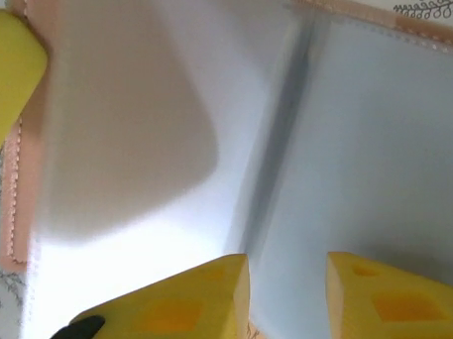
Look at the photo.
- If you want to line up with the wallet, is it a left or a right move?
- Left.
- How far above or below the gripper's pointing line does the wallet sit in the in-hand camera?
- 1.0 in up.
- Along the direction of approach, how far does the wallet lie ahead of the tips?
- Approximately 1.5 in.
